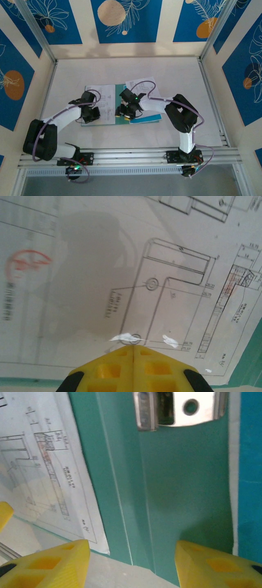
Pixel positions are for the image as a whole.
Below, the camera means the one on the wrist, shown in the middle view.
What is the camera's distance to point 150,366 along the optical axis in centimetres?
7.1

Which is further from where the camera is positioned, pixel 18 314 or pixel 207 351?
pixel 207 351

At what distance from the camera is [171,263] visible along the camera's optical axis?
0.10 metres

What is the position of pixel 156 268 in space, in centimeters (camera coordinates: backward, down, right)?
(-10.1, -1.6, 1.6)

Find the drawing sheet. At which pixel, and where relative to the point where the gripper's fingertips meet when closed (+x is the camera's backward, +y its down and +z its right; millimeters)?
(163, 277), offset (-11, -45, 19)

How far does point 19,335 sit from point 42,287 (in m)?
0.03

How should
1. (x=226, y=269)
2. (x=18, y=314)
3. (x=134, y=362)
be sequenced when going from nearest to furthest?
(x=134, y=362) < (x=18, y=314) < (x=226, y=269)

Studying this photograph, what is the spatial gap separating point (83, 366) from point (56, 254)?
0.06 m

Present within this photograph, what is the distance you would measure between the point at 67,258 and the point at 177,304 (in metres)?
0.08

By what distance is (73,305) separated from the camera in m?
0.10

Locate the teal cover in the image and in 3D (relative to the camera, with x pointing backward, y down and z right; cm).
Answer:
(251, 367), at (-15.7, 7.3, 11.8)

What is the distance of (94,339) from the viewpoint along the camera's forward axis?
0.350 feet

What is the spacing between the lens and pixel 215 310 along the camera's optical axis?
4.87 inches

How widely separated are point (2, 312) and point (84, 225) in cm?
6.5

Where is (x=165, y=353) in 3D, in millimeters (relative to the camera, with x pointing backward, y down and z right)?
(-126, 47, 27)

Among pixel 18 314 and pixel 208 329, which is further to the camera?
pixel 208 329

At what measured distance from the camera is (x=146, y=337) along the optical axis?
0.12m

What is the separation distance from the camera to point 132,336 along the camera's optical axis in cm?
11.3

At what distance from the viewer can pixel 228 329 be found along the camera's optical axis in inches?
5.24
